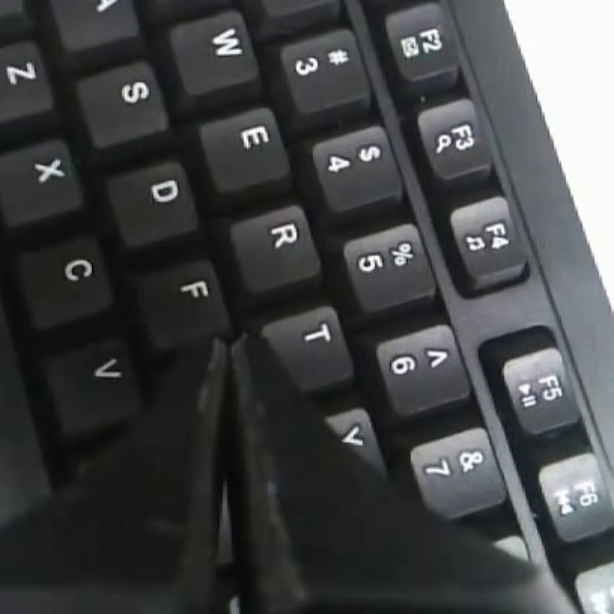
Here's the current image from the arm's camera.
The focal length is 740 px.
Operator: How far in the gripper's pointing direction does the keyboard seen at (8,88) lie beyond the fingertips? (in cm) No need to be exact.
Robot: 3 centimetres
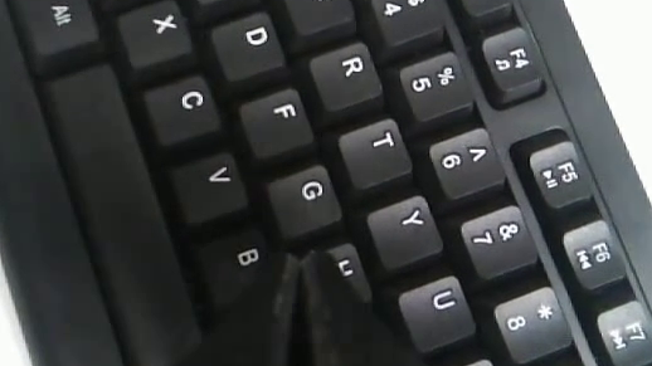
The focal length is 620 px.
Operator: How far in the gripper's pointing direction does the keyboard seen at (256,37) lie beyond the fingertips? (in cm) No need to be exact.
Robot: 4 centimetres
